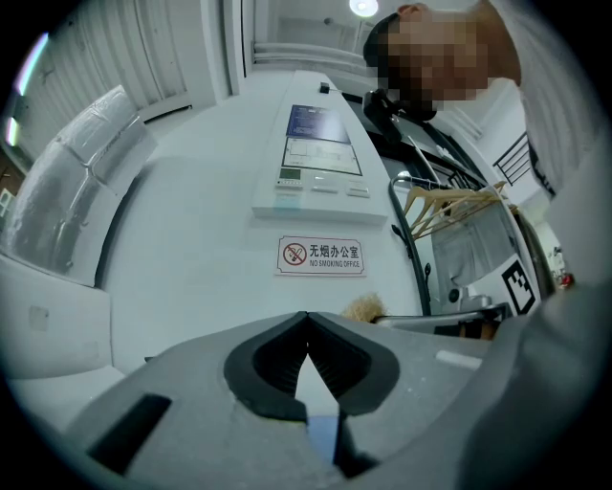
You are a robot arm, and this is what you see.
Operator: How far off is the surface at <412, 170> from whoever took this picture (meters)? Reply in plain English.
Robot: Around 1.344 m.
Operator: Between the surface at <264, 192> and the surface at <423, 251>, which is at greater depth? Reply in plain English.
Robot: My answer is the surface at <423, 251>.
Operator: The surface at <376, 164> or the surface at <333, 191>: which one is farther away from the camera? Reply in plain English.
Robot: Farther: the surface at <376, 164>
